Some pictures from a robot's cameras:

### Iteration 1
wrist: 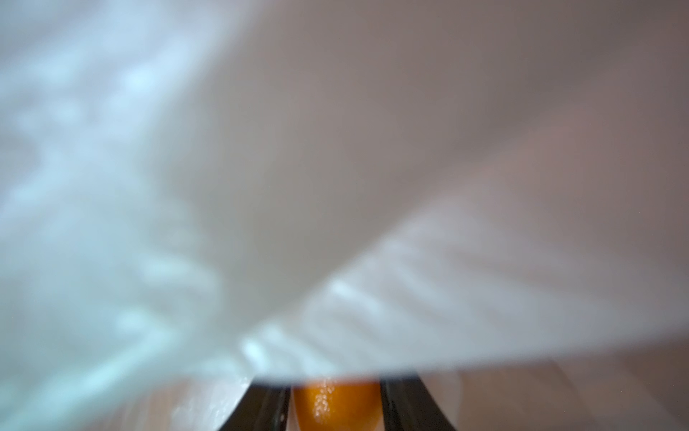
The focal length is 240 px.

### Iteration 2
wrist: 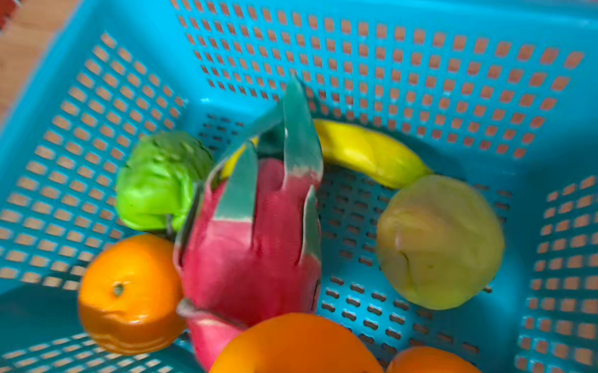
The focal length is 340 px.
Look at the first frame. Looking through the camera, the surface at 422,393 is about 6.4cm away.
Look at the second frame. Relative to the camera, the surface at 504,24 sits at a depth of 16.6cm.
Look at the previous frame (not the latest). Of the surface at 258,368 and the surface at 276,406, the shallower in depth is the surface at 276,406.
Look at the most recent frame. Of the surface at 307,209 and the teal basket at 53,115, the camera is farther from the teal basket at 53,115.
